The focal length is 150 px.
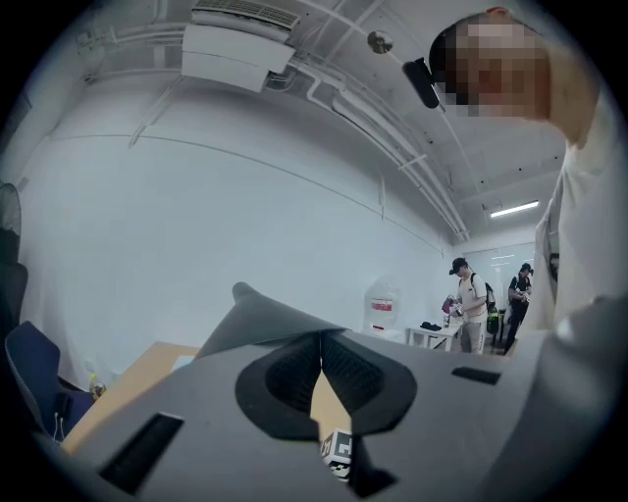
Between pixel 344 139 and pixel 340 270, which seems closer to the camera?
pixel 340 270

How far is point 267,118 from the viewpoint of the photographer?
1.106m

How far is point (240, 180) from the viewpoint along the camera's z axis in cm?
93.9

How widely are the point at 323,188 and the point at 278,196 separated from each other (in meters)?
0.454

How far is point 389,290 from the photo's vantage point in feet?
4.025

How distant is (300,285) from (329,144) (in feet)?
5.044

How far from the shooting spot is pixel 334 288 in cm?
120.4

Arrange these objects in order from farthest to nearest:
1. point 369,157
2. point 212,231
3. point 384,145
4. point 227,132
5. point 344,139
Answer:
point 369,157
point 344,139
point 384,145
point 227,132
point 212,231

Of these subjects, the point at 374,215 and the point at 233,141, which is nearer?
the point at 233,141

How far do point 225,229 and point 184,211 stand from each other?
0.970ft

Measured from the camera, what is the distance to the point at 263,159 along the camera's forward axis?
104.4cm

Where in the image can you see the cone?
[260, 315]

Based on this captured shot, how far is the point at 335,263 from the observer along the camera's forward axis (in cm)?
124.4

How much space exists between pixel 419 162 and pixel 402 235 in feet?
3.269

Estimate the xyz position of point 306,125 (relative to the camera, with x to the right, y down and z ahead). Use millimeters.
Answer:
(-108, -1389, 1331)

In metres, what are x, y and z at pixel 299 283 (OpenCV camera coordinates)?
(-0.122, 0.232, 1.062)

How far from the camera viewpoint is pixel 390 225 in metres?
1.770

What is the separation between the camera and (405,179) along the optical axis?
232.9 cm
